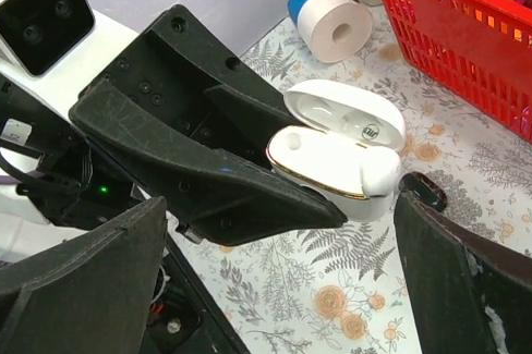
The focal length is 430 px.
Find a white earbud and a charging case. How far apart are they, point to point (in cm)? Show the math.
White earbud: pixel (379, 162), depth ≈ 15.7 cm
Charging case: pixel (346, 119), depth ≈ 16.9 cm
Difference across the image ≈ 2.0 cm
Depth difference = 16.9 - 15.7 = 1.2 cm
Distance = √(difference across the image² + depth difference²) = √(2.0² + 1.2²) = 2.3 cm
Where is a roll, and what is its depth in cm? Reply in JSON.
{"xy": [331, 21], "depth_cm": 66.7}
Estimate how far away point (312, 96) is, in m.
0.168
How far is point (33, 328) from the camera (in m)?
0.070
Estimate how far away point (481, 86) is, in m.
0.533
